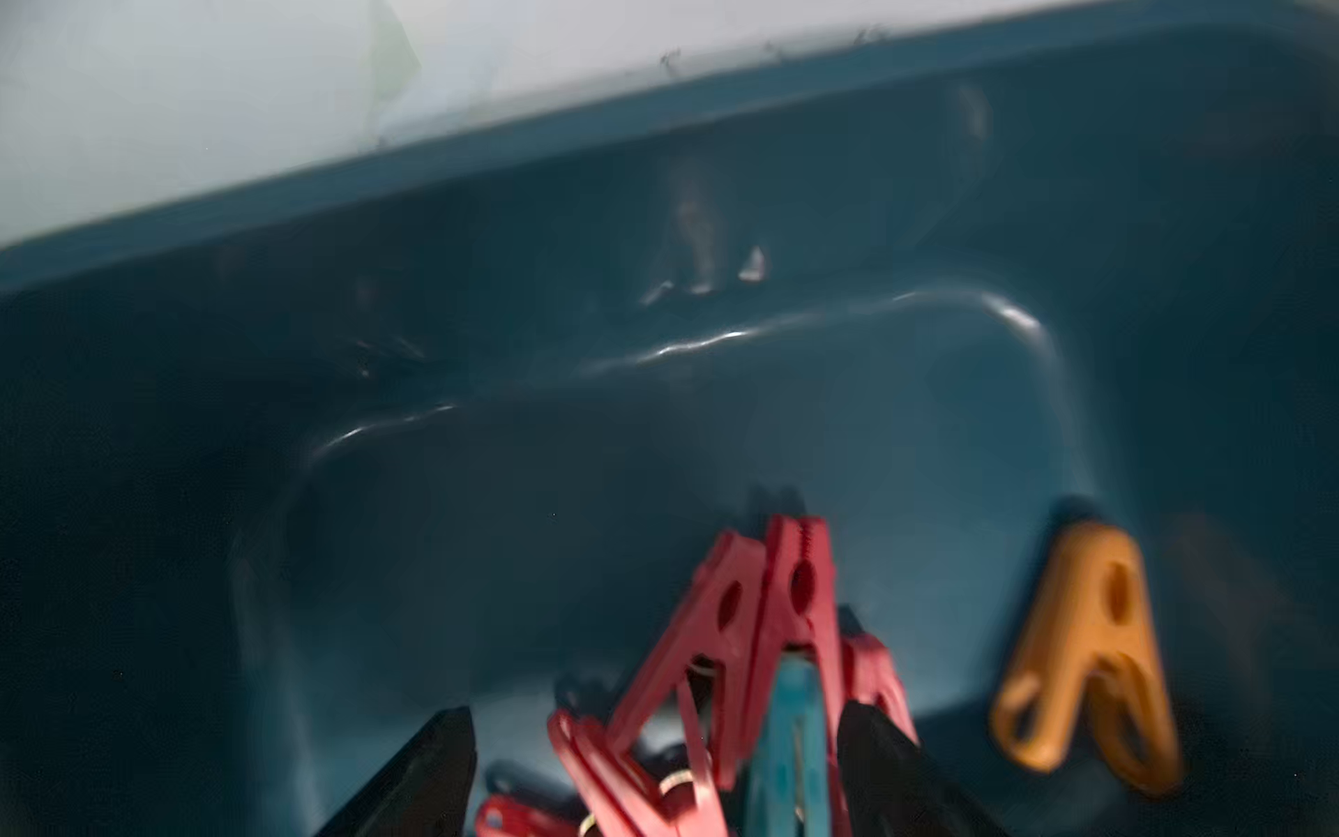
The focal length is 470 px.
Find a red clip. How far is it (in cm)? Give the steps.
Position in the image: (867, 660)
Edges: (850, 699), (902, 685)
Size in the image = √((902 − 850)² + (699 − 685)²) = 54 px
True size ≈ 1.3 cm
Distance = focal length × true size / size in the image = 470 × 1.3 / 54 = 11.3 cm
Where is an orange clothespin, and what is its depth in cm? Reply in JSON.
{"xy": [1090, 643], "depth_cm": 10.9}
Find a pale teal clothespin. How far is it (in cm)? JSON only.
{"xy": [788, 765], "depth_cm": 10.7}
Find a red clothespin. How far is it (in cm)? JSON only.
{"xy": [634, 809], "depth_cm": 10.9}
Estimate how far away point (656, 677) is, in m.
0.111
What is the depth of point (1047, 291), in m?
0.113
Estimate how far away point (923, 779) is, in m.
0.069
